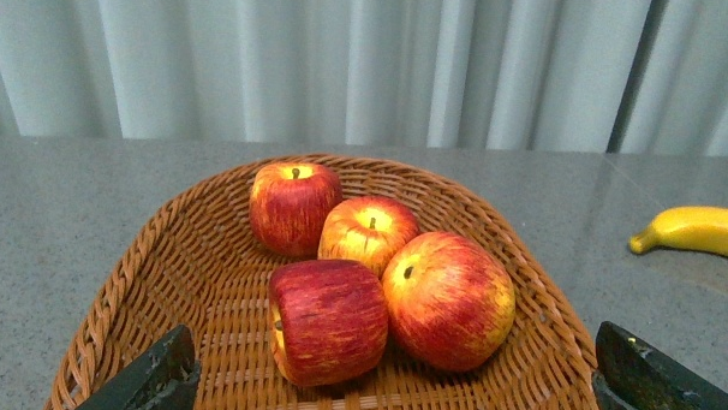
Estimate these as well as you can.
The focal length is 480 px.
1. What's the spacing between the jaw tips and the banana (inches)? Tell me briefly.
The banana sits 16.5 in from the gripper's fingertips.
